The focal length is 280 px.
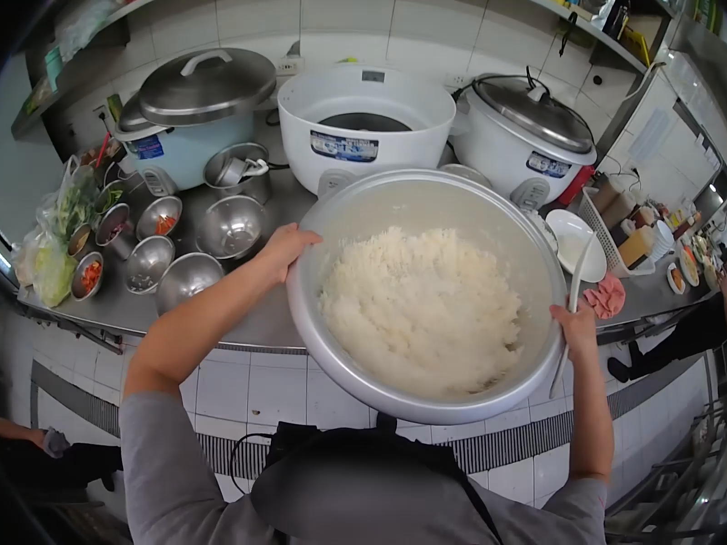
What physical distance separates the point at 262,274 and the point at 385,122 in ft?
2.079

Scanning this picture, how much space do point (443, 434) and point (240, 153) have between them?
145.3cm

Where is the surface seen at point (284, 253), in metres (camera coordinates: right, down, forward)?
(-0.105, -0.025, 0.359)

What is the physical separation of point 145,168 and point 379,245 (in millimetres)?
670

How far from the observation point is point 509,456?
1.142m

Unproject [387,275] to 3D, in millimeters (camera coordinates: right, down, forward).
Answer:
(48, 5, 553)

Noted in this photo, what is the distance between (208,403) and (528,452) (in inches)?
69.65

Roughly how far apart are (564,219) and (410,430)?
1.138 metres

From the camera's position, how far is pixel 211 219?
571 mm

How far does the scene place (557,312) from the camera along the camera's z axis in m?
0.352

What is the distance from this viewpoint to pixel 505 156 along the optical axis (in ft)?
2.001

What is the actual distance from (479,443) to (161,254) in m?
1.578

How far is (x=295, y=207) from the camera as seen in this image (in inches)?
31.53

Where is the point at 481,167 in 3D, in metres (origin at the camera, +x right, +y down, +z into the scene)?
(0.327, -0.294, 0.694)

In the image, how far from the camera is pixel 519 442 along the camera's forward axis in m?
1.177

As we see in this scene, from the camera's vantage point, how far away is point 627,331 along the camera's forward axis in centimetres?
140.2

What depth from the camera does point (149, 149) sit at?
1.655 feet

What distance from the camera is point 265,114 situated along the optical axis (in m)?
0.875
